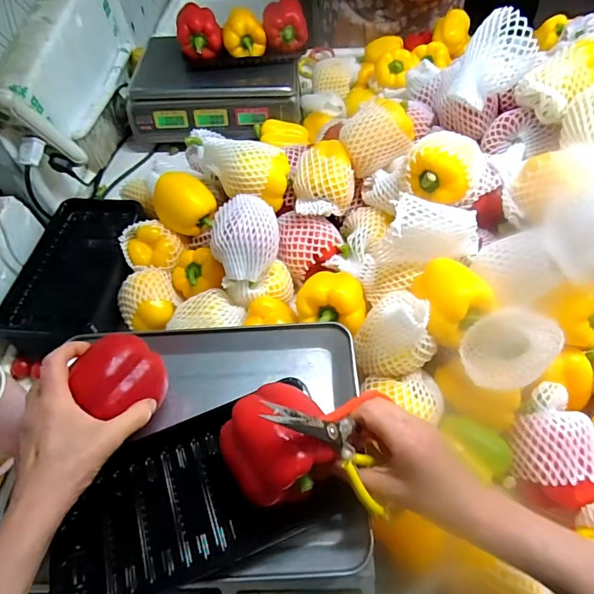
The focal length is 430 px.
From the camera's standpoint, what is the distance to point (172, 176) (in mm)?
621

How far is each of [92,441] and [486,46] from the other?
67.2 cm

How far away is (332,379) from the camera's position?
45.7 centimetres

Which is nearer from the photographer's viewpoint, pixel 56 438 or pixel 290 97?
pixel 56 438

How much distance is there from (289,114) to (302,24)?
178 millimetres

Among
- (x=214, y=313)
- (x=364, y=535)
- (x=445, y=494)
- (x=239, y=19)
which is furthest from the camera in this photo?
(x=239, y=19)

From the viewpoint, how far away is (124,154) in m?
0.881

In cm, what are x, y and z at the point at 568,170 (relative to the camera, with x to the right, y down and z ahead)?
(33.1, -15.4, 50.8)

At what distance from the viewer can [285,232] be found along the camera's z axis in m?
0.621

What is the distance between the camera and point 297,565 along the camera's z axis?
0.360 meters

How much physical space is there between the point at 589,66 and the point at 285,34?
0.532m

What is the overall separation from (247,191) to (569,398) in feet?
1.587

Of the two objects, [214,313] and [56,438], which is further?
[214,313]

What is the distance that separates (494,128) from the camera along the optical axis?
624 millimetres

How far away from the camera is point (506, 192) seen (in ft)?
1.810

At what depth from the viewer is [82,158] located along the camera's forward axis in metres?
0.713

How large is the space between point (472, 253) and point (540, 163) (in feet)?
0.438

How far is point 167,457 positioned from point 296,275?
30.5 cm

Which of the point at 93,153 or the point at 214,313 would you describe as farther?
the point at 93,153

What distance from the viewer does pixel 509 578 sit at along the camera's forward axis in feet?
1.178

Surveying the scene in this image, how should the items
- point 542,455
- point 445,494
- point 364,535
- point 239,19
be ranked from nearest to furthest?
point 445,494 < point 364,535 < point 542,455 < point 239,19

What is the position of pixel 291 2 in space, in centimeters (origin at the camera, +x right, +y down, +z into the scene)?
(-1.0, -57.7, 82.2)

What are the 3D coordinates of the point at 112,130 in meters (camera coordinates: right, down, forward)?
(-0.379, -0.343, 0.879)
